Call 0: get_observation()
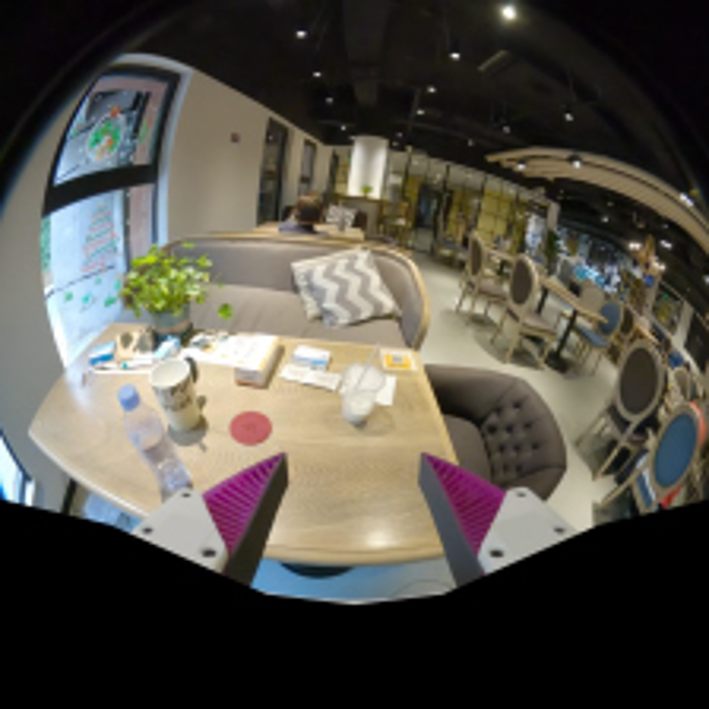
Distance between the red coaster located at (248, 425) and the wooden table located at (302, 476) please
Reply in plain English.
The red coaster located at (248, 425) and the wooden table located at (302, 476) are 0.16 meters apart.

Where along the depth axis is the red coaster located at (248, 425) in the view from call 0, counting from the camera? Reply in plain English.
The camera sees the red coaster located at (248, 425) in the view from call 0 at a depth of 0.53 meters.

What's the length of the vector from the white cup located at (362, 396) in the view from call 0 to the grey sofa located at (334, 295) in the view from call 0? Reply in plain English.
distance from the white cup located at (362, 396) in the view from call 0 to the grey sofa located at (334, 295) in the view from call 0 is roughly 0.95 meters

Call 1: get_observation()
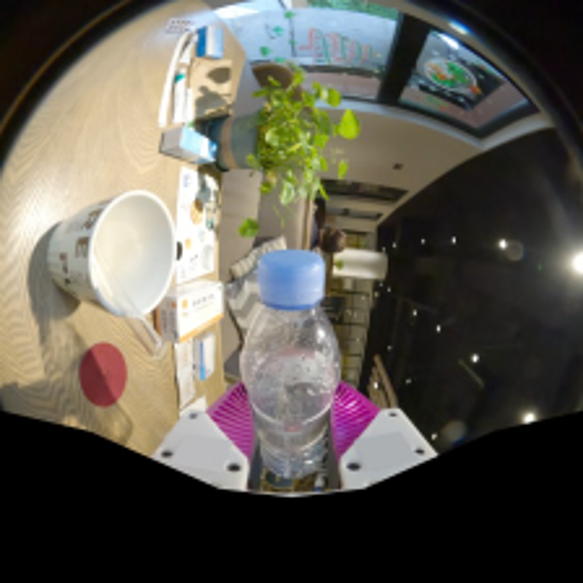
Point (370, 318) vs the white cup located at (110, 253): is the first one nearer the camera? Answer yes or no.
No.

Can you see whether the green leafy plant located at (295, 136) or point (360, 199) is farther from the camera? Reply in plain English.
Looking at the green leafy plant located at (295, 136) and point (360, 199), the one further back is point (360, 199).

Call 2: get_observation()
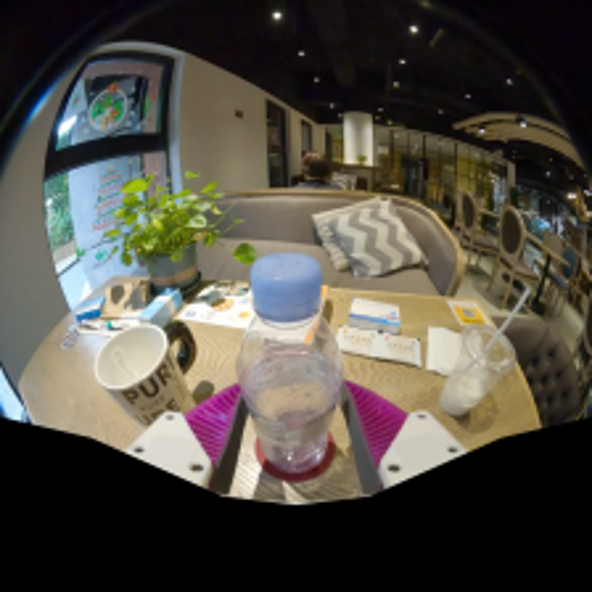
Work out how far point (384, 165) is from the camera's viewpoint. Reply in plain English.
The camera is separated from point (384, 165) by 4.79 meters.

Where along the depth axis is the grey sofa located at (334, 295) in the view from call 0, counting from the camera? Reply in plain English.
Relative to the camera, the grey sofa located at (334, 295) in the view from call 0 sits at a depth of 1.40 meters.

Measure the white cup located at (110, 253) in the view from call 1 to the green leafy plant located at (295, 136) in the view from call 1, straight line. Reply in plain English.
The 3D distance between the white cup located at (110, 253) in the view from call 1 and the green leafy plant located at (295, 136) in the view from call 1 comes to 0.35 meters.

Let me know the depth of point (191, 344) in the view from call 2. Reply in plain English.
The range from the camera to point (191, 344) in the view from call 2 is 0.25 meters.

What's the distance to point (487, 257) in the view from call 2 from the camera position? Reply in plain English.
Measured from the camera, point (487, 257) in the view from call 2 is 2.86 meters away.

